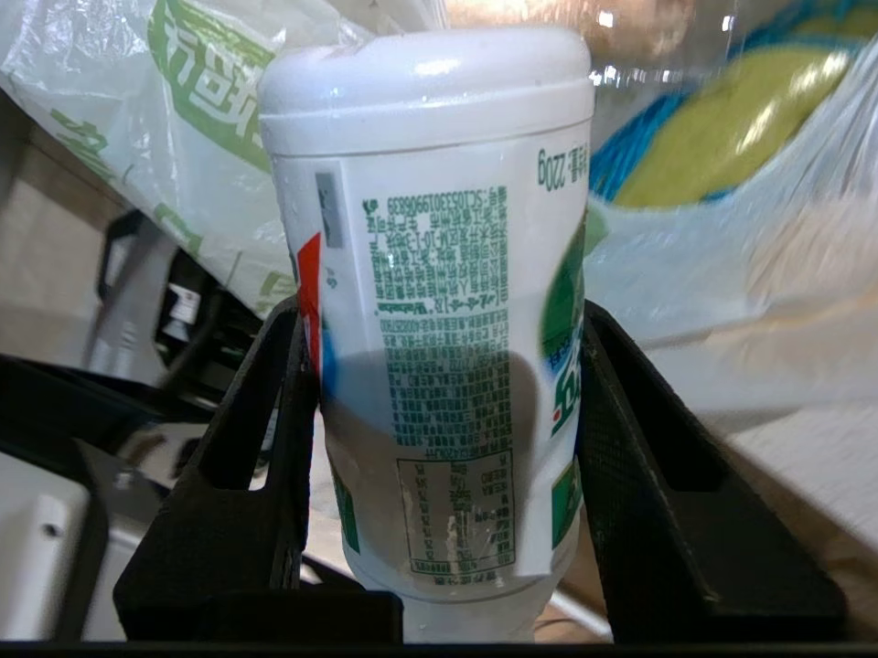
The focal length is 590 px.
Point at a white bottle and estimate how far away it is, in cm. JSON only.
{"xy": [427, 124], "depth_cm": 7.6}
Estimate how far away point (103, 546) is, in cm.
34.4
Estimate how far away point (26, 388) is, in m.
0.423
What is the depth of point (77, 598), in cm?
34.3
